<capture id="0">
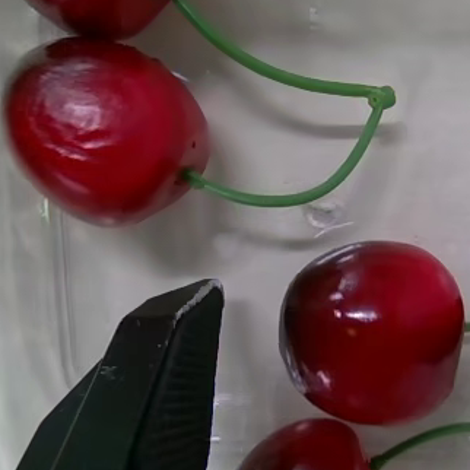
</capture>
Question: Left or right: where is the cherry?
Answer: Left.

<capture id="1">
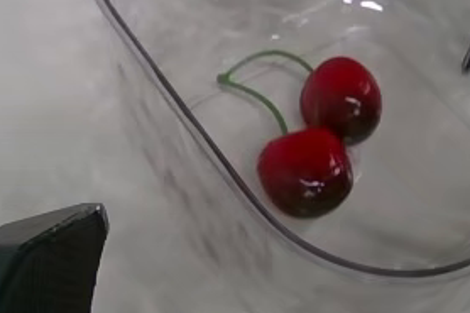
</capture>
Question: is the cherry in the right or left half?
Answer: Right.

